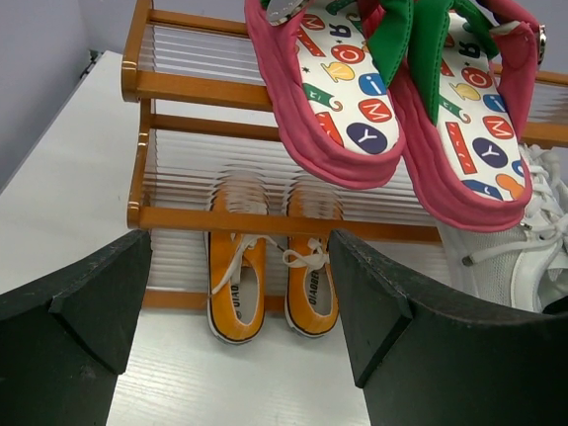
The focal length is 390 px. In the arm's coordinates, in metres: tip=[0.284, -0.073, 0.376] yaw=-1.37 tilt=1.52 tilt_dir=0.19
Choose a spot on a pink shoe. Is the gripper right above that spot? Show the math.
Pink shoe: at (327, 80)
Spot straight below the gripper: (185, 393)
Gap right in the image ≈ 0.064 m
Gap up in the image ≈ 0.150 m
Image right, in the arm's axes = (cos(yaw), sin(yaw)) = (cos(-1.37), sin(-1.37)) = (0.199, -0.980)
Image up, in the arm's axes = (-sin(yaw), cos(yaw)) = (0.980, 0.199)
Move = gap right × image right + gap up × image up = 0.064 × (0.199, -0.980) + 0.150 × (0.980, 0.199) = (0.160, -0.033) m
Goal = tip + move = (0.284, -0.073) + (0.160, -0.033) = (0.444, -0.106) m
Distance to move = √(0.160² + (-0.033)²) = 0.163 m
Lined up (within 0.02 m)? 0.163 ≥ 0.02, so no
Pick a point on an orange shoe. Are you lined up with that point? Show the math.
Orange shoe: at (309, 299)
Spot straight below the gripper: (185, 393)
Gap right in the image ≈ 0.132 m
Gap up in the image ≈ 0.093 m
Image right, in the arm's axes = (cos(yaw), sin(yaw)) = (cos(-1.37), sin(-1.37)) = (0.199, -0.980)
Image up, in the arm's axes = (-sin(yaw), cos(yaw)) = (0.980, 0.199)
Move = gap right × image right + gap up × image up = 0.132 × (0.199, -0.980) + 0.093 × (0.980, 0.199) = (0.117, -0.111) m
Goal = tip + move = (0.284, -0.073) + (0.117, -0.111) = (0.401, -0.184) m
Distance to move = √(0.117² + (-0.111)²) = 0.161 m
Lined up (within 0.02 m)? 0.161 ≥ 0.02, so no
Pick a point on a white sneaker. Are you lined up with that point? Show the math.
White sneaker: at (516, 267)
Spot straight below the gripper: (185, 393)
Gap right in the image ≈ 0.238 m
Gap up in the image ≈ 0.057 m
Image right, in the arm's axes = (cos(yaw), sin(yaw)) = (cos(-1.37), sin(-1.37)) = (0.199, -0.980)
Image up, in the arm's axes = (-sin(yaw), cos(yaw)) = (0.980, 0.199)
Move = gap right × image right + gap up × image up = 0.238 × (0.199, -0.980) + 0.057 × (0.980, 0.199) = (0.103, -0.222) m
Goal = tip + move = (0.284, -0.073) + (0.103, -0.222) = (0.387, -0.295) m
Distance to move = √(0.103² + (-0.222)²) = 0.245 m
Lined up (within 0.02 m)? 0.245 ≥ 0.02, so no
